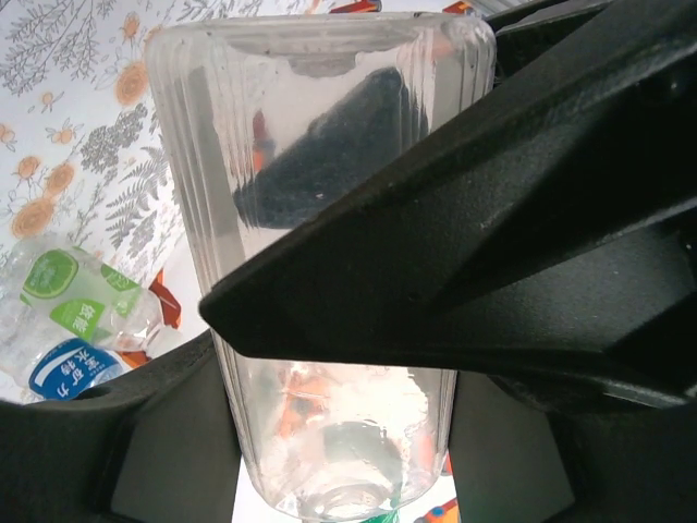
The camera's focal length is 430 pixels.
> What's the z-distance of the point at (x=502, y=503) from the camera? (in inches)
It's 3.2 in away.
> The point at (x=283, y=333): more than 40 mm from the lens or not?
Yes
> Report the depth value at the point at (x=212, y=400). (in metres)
Its depth is about 0.100 m.
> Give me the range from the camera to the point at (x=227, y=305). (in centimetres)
Roughly 7.5 cm from the viewpoint.
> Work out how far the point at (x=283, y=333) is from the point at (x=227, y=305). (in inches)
About 0.4 in, straight-line.
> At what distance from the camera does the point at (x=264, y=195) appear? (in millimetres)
Roughly 82 mm.
